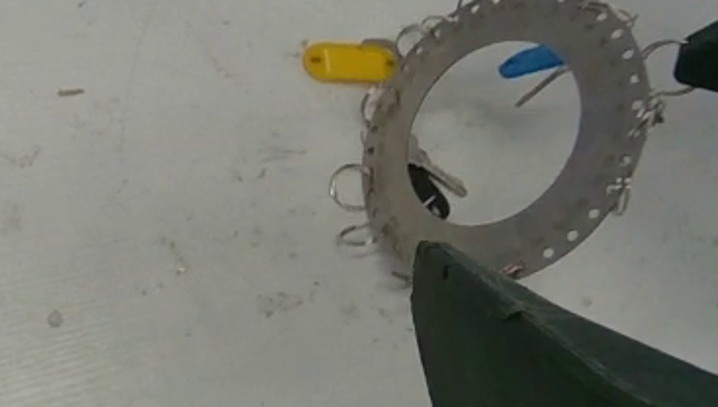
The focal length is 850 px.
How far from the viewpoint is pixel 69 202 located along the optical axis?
0.371 metres

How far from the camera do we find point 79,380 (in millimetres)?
348

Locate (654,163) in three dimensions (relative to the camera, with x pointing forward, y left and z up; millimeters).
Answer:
(497, -156, 23)

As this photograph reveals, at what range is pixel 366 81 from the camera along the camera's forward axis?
449 mm

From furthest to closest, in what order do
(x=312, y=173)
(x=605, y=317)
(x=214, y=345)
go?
(x=605, y=317) > (x=312, y=173) > (x=214, y=345)

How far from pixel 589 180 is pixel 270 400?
16.4 cm

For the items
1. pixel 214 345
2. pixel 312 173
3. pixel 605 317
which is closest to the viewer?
pixel 214 345

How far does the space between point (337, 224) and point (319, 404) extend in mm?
86

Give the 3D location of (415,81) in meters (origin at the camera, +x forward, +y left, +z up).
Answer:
(0.410, -0.025, 0.058)

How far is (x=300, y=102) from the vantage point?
1.415 feet

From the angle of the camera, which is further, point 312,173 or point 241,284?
point 312,173

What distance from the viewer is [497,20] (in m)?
0.389

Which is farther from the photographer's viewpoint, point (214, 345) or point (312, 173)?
point (312, 173)

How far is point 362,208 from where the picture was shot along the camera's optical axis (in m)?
0.424

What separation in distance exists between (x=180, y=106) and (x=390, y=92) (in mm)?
101

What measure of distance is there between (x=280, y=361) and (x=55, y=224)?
0.118 meters

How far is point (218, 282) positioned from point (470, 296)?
0.894ft

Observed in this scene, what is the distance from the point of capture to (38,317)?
34.9 centimetres

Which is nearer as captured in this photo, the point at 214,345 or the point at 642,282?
the point at 214,345

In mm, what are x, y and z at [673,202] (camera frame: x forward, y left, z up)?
(493, -164, 2)

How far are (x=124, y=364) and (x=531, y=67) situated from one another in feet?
0.804

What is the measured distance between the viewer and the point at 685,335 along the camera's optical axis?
0.466m

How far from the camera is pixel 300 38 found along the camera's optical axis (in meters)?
0.445
